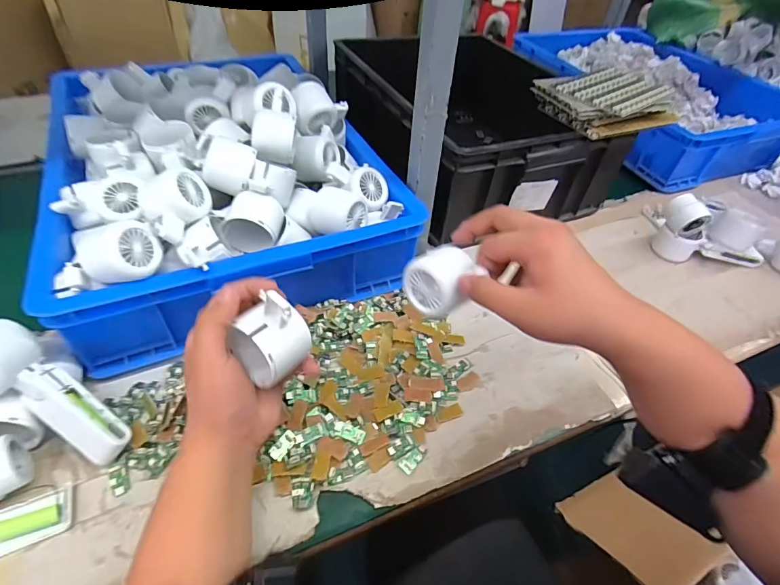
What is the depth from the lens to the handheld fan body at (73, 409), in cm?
40.9
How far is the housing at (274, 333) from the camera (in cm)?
34.5
